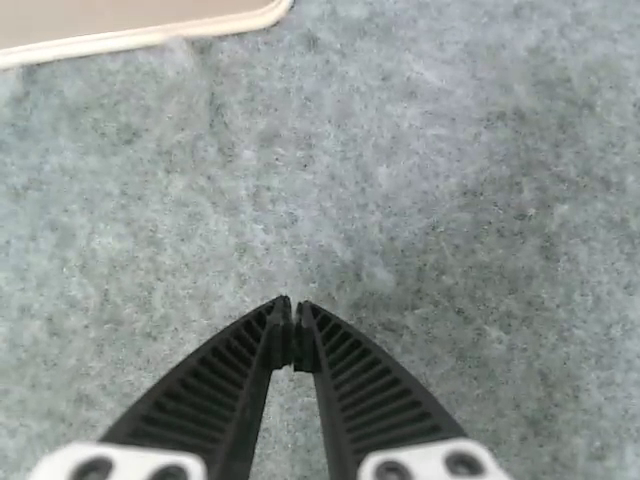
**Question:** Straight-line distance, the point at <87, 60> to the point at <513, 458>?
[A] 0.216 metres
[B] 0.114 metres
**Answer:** A

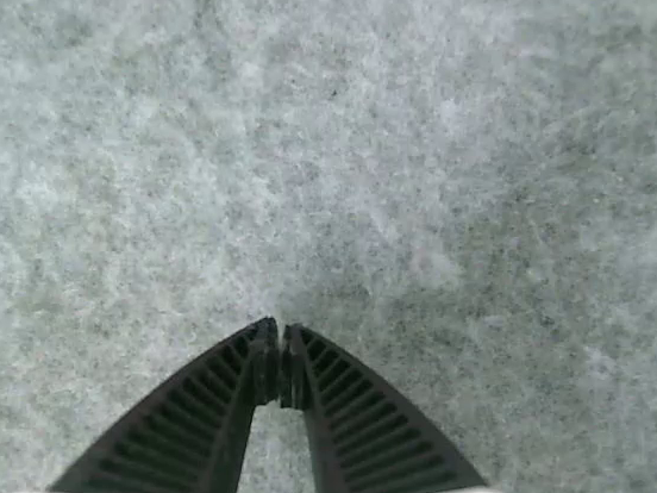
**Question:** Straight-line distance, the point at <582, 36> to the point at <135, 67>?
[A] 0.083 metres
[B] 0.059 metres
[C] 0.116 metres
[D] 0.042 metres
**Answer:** C

